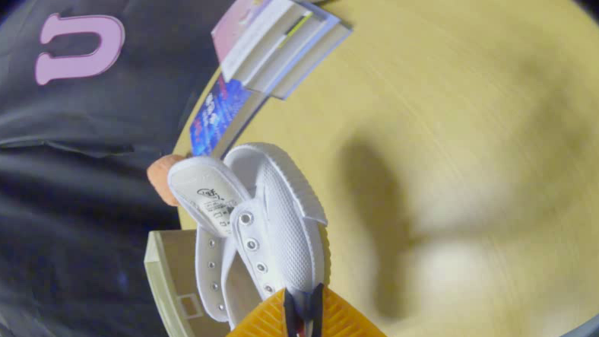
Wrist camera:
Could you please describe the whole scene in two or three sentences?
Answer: White shoes are in front of an orange gripper, above a pale yellow surface. Nearby are a stack of what look like books, a small orange object and a cream box. On the left is dark material with a pink U-shaped letter on it.
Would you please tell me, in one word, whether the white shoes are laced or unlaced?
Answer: Unlaced
How far back is the cream storage box seen at <178, 295> relative to the yellow table seen at <482, 144>, as seen by the camera? Report lengths in cm.
Answer: 7.2
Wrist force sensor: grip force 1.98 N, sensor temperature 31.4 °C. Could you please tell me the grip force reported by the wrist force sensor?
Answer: The reported grip force is 1.98 N.
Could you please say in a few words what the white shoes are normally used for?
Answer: Wearing on the feet
Depth reading at the spot at pixel <289, 303>? Report lengths in cm.
Answer: 11.1
